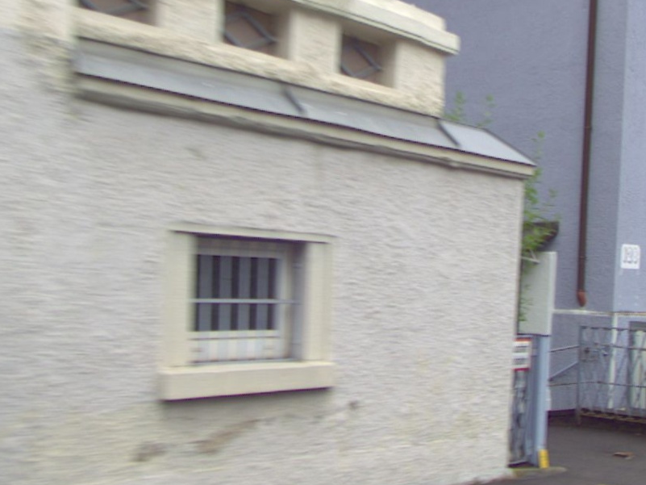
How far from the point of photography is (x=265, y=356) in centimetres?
463

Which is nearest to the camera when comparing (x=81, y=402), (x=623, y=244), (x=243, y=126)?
(x=81, y=402)

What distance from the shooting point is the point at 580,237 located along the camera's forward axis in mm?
11463

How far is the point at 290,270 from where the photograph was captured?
16.1 feet

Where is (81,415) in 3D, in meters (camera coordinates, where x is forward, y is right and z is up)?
(3.78, -1.17, -0.80)

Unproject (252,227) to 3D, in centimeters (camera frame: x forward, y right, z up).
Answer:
(448, -40, 7)

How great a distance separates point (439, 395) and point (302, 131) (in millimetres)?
2039

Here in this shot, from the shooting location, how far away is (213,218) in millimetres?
4314

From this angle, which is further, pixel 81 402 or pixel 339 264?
pixel 339 264

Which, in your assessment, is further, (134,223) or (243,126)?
(243,126)

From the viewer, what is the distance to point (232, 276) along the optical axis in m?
4.59

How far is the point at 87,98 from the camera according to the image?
388cm

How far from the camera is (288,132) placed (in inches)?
184

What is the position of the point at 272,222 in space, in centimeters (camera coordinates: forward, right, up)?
(458, -29, 10)

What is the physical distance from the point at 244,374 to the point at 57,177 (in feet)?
4.58

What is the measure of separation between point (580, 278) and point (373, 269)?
7094 mm

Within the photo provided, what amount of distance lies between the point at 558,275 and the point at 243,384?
8.25 meters

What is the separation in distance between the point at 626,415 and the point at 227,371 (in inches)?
245

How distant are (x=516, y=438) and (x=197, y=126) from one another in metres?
3.73

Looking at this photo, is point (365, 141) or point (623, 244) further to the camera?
point (623, 244)

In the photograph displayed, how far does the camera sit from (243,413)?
14.5ft

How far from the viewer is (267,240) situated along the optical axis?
4811 millimetres

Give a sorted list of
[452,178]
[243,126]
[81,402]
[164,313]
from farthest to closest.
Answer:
[452,178] > [243,126] > [164,313] > [81,402]
